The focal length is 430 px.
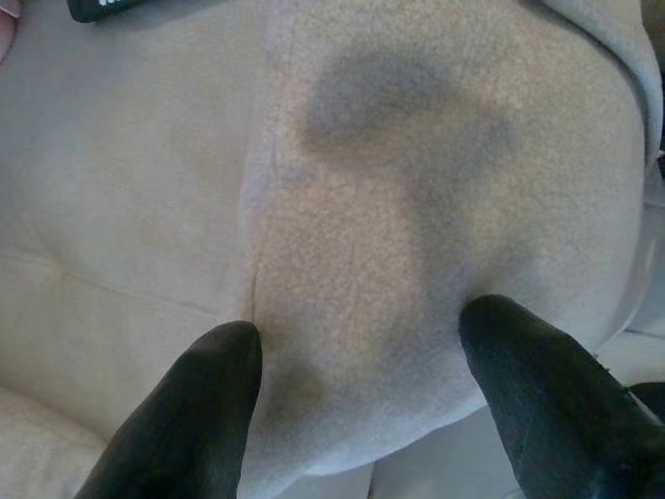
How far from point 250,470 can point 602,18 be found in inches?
5.43

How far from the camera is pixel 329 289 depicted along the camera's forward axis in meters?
0.095

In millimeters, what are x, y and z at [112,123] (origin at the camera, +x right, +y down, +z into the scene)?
(-177, -106, 339)

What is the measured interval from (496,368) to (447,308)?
0.019 meters

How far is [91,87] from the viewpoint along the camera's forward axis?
0.349 metres

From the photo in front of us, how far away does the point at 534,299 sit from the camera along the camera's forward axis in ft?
0.345

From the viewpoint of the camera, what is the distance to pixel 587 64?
0.105 metres

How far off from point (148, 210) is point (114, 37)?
13.9cm

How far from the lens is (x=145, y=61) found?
0.315 m

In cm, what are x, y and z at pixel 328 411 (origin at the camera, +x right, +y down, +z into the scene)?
(-0.1, 3.7, 9.9)

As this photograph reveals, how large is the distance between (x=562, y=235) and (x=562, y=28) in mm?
51

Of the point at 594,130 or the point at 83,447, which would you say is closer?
the point at 594,130

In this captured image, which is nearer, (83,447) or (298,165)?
(298,165)

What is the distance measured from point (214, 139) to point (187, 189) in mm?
43

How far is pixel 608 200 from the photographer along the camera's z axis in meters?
0.109

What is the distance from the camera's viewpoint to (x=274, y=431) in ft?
0.324

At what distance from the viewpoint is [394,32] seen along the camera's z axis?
0.083 m

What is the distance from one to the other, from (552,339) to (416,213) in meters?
0.037

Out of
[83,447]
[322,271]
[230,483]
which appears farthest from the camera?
[83,447]

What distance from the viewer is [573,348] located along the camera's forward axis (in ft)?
0.232

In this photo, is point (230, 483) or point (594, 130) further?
point (594, 130)

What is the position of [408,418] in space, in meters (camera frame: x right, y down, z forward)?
(0.019, 0.041, 0.103)

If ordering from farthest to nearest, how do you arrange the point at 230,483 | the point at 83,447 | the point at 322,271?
the point at 83,447
the point at 322,271
the point at 230,483
